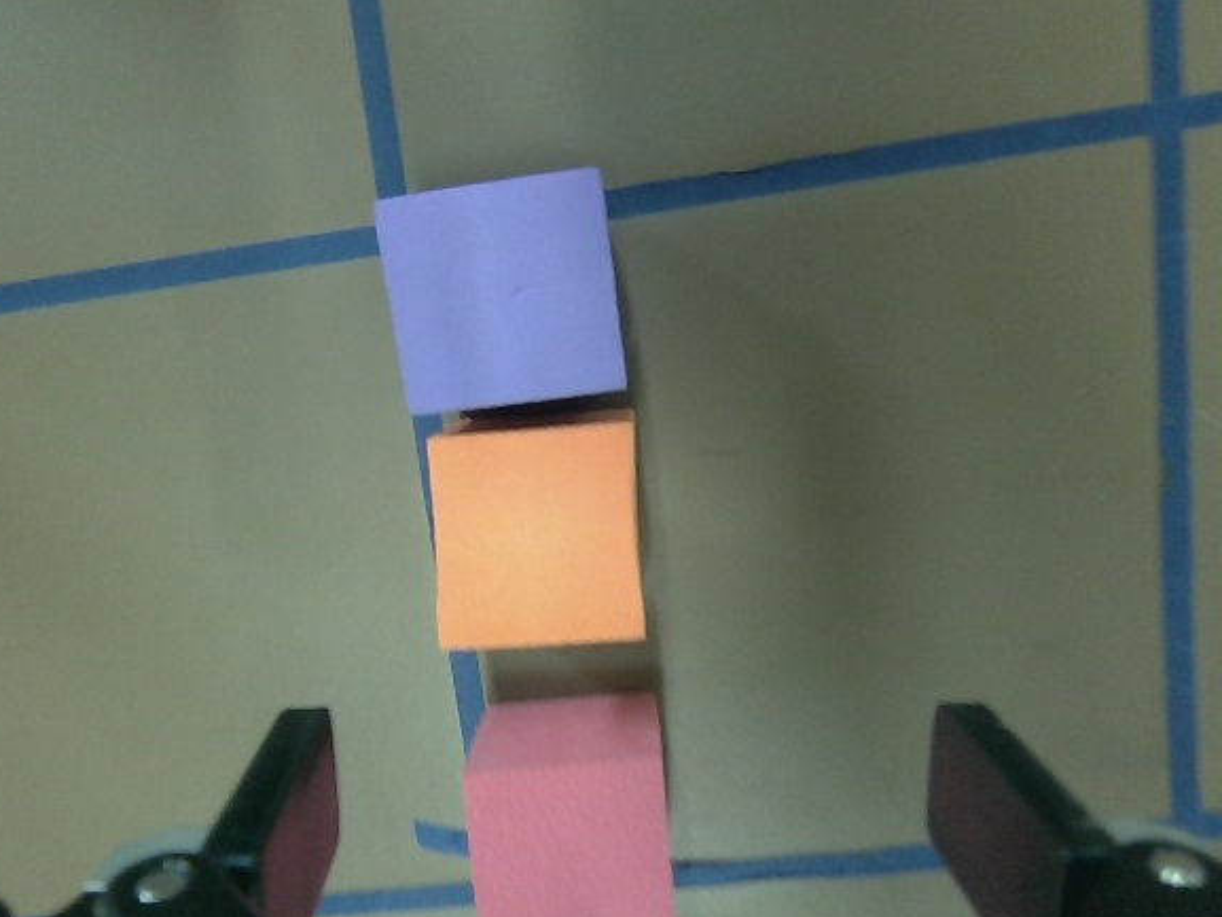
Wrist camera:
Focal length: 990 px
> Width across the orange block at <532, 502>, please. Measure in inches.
About 2.2 inches
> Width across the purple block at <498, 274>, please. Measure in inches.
About 2.3 inches
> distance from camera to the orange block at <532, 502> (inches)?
About 10.9 inches
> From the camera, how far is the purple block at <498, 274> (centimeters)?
About 26.4 centimeters
